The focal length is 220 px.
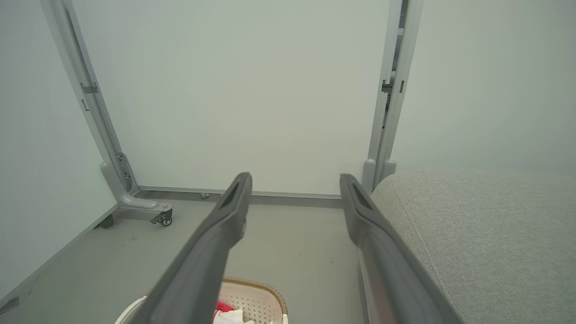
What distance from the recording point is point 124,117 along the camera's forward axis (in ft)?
2.548

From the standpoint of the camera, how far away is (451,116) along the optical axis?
660 millimetres

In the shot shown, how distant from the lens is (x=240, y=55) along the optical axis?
64.9 cm

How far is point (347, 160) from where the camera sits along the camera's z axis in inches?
30.17

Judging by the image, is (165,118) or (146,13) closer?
(146,13)

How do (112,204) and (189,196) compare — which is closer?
(112,204)

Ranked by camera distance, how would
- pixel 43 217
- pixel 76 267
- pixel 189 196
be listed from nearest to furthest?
1. pixel 43 217
2. pixel 76 267
3. pixel 189 196

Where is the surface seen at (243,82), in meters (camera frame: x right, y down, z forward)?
(-0.140, -0.246, 0.683)

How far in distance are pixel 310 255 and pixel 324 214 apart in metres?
0.196

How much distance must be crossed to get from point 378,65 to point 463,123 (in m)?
0.324

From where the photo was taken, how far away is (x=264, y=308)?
44.9cm

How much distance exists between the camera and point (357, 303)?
0.544 metres

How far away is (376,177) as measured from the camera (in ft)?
2.524

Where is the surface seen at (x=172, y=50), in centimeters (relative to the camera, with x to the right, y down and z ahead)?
(-35.3, -33.8, 65.9)

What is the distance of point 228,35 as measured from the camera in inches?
24.71

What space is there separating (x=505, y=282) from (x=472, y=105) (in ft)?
1.941

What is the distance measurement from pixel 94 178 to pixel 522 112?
1.354 meters

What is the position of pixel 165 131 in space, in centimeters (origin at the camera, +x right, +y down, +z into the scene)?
(-44.2, -10.6, 78.7)

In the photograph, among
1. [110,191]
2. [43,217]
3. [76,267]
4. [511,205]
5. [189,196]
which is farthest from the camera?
[189,196]

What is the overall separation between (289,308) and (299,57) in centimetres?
67.1

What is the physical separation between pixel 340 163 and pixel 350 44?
0.371m

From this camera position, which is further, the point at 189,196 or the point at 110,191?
the point at 189,196

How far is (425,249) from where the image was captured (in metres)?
0.306
